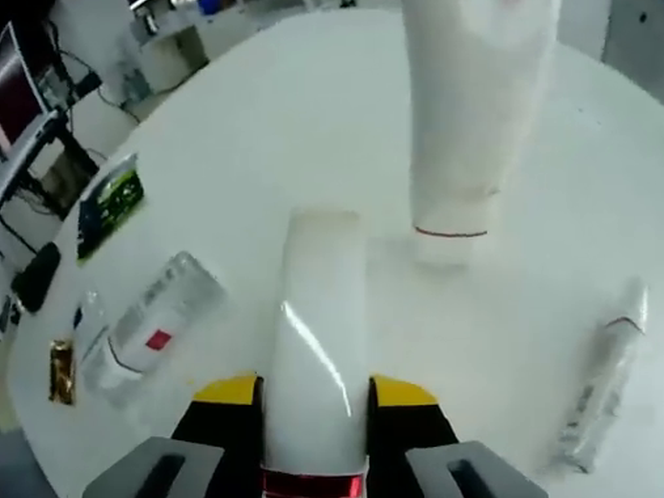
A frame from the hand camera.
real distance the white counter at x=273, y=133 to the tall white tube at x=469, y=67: 22.9 cm
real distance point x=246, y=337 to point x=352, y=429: 9.1 cm
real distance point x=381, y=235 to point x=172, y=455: 15.6 cm
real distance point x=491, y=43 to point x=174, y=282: 17.5 cm
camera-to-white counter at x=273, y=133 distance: 25.3 cm
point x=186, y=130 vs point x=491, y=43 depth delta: 25.3 cm
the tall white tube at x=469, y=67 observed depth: 5.5 cm
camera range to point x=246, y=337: 15.0 cm
